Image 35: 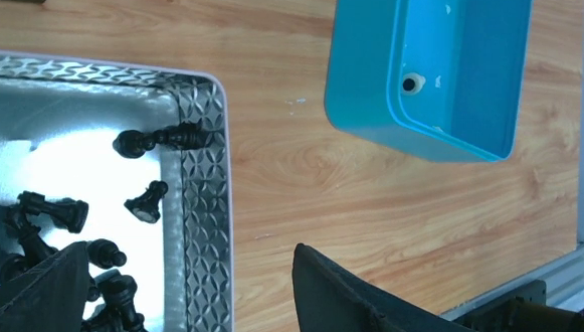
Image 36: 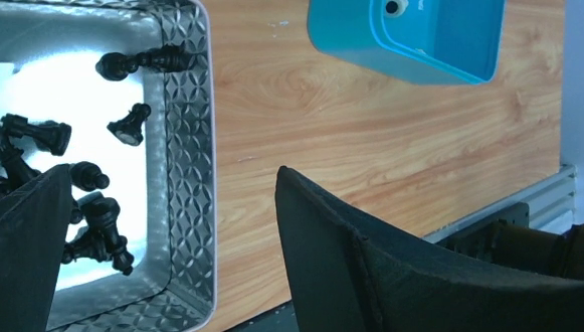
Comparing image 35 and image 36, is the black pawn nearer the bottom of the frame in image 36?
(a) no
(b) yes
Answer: a
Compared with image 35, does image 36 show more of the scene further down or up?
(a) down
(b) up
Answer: a
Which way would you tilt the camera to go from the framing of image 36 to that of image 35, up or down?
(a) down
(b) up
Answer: b
